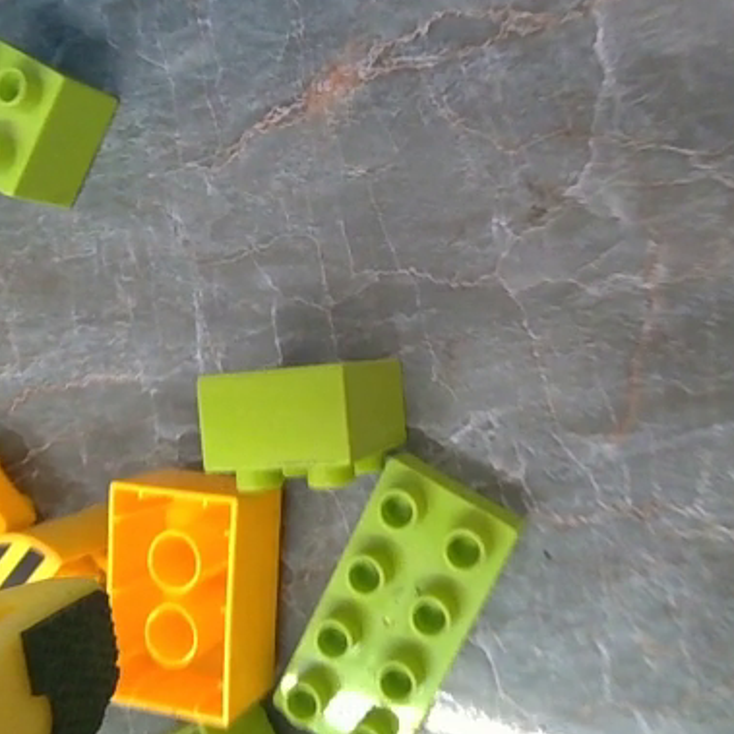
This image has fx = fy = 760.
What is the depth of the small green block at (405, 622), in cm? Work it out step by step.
True size ~ 3.1 cm
Endpoints: (329, 583), (459, 650)
Apparent size = sqrt((459 - 329)**2 + (650 - 583)**2) = 146 px
Distance = focal length * true size / apparent size = 760 * 3.1 / 146 = 16.1 cm
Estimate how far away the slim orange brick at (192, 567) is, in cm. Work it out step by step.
True size ~ 5.1 cm
Endpoints: (188, 720), (196, 472)
Apparent size = sqrt((196 - 188)**2 + (720 - 472)**2) = 248 px
Distance = focal length * true size / apparent size = 760 * 5.1 / 248 = 15.6 cm
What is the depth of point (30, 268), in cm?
19.9
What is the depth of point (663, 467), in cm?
15.6
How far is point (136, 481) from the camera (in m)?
0.17
